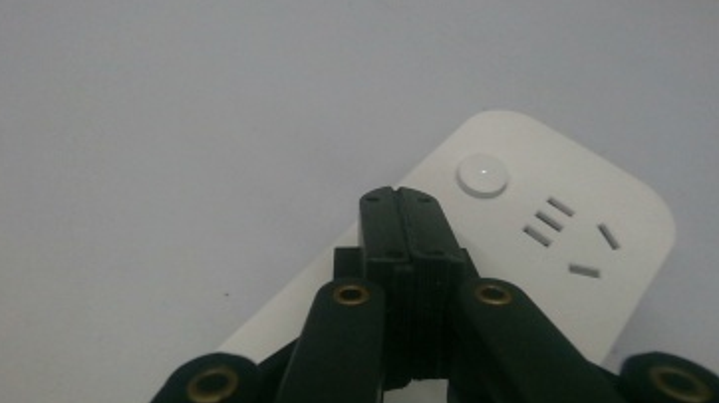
> Find the distance between the power strip at (563,223) and the camera. Give it in centimeters.
The power strip at (563,223) sits about 12.3 centimetres away.
> the round button at (479,173) how wide
Give it in centimeters.
Close to 1.5 centimetres.
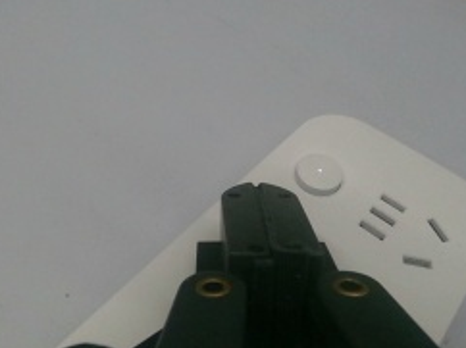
> Find the distance between the power strip at (403,220) and the camera. Give it in centimeters.
The power strip at (403,220) sits about 12.5 centimetres away.
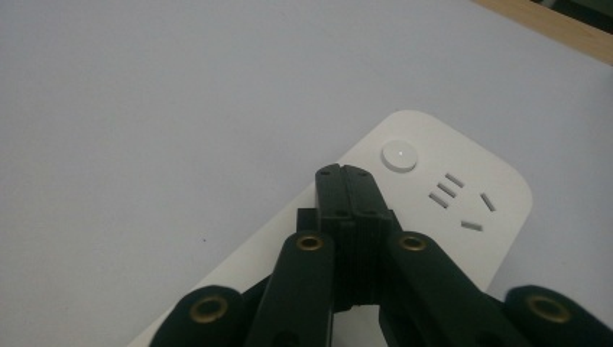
> Find the distance between the round button at (399,153) and the camera. Give it in centimeters.
The round button at (399,153) sits about 13.2 centimetres away.
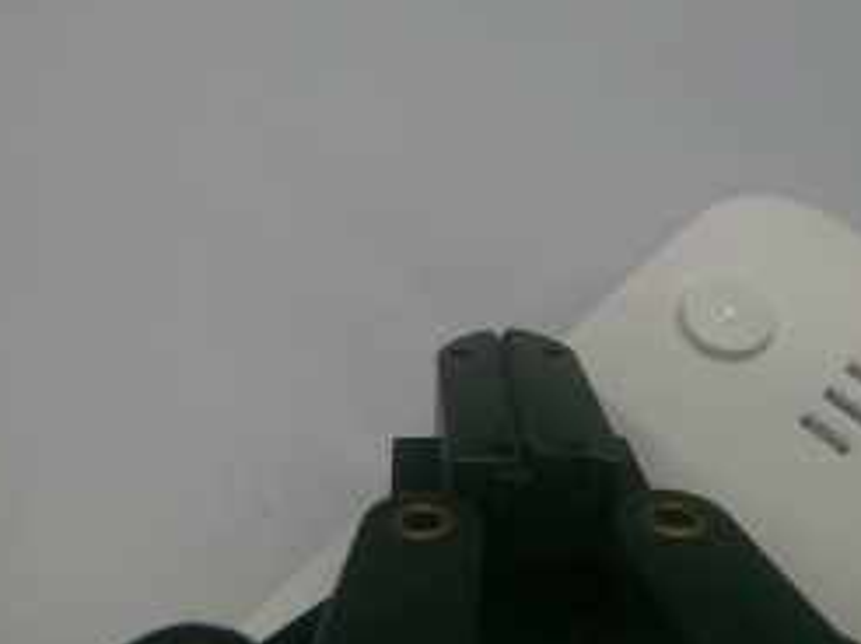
> Find the distance between the round button at (729,323) and the camera. Give it in centimeters.
The round button at (729,323) sits about 12.6 centimetres away.
